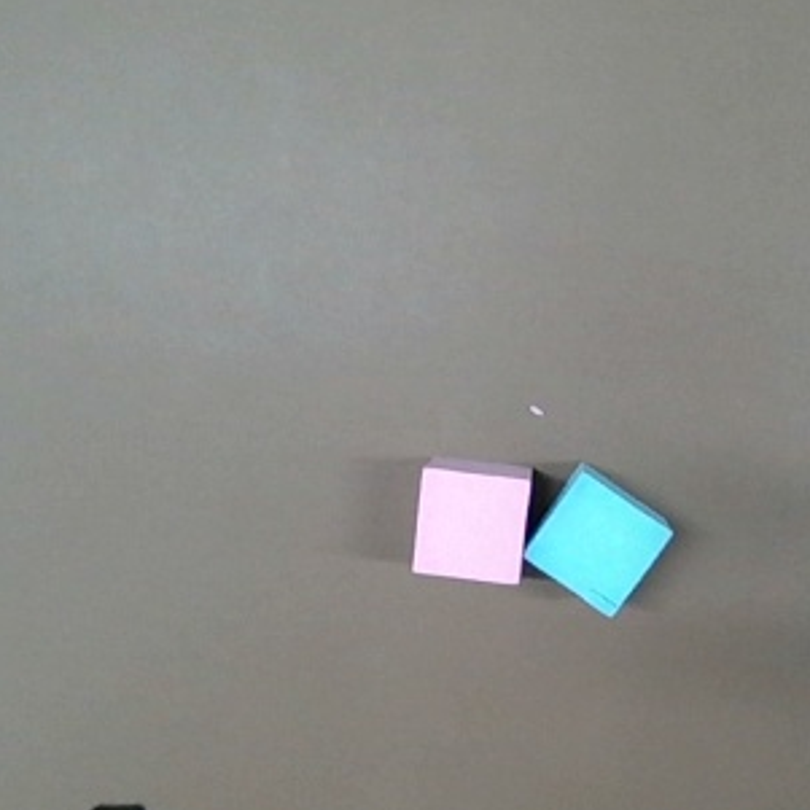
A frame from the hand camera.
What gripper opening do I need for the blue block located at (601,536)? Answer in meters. 0.063m
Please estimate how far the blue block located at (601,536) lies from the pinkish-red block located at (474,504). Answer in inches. 2.8in
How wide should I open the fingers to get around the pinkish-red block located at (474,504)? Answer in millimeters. 61mm
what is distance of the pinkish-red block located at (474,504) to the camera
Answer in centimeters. 57.5cm
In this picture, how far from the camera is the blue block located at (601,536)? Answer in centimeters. 57.8cm
